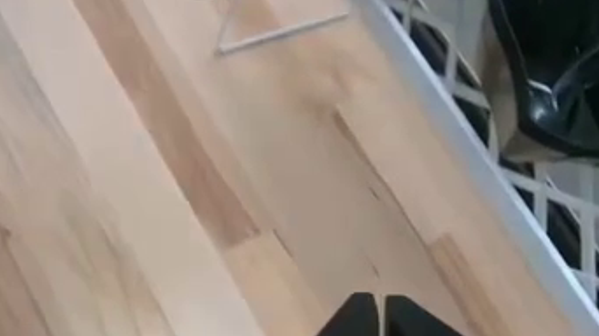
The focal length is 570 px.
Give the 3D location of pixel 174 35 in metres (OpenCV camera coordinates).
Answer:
(-0.083, -0.087, 0.391)

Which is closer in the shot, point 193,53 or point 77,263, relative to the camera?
point 77,263

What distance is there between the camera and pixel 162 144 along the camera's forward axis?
1.133 ft

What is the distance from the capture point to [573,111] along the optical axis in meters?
0.243

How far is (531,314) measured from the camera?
372mm

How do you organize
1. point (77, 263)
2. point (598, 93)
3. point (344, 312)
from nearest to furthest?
point (344, 312)
point (598, 93)
point (77, 263)

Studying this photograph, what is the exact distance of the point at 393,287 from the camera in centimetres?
34.6

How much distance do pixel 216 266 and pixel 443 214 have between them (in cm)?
16.2

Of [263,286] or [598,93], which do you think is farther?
[263,286]

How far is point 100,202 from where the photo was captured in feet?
1.039

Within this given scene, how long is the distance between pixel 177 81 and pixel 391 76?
0.516 ft

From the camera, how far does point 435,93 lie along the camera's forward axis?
8.99 inches

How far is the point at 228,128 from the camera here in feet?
1.195

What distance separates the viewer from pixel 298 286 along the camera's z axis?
0.328 metres

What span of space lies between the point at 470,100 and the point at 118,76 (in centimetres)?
22.5

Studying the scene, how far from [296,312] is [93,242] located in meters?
0.117

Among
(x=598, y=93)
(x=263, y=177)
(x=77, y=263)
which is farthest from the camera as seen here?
(x=263, y=177)

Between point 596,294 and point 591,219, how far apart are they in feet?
0.116

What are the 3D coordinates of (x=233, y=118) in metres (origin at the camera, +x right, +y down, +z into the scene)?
(-0.041, -0.031, 0.370)

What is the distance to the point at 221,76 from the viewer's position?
0.384 m

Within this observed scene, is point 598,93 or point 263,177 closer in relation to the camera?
point 598,93

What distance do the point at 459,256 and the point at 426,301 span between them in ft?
0.144

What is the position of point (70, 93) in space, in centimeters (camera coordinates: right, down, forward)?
(-13.5, -4.3, 34.8)
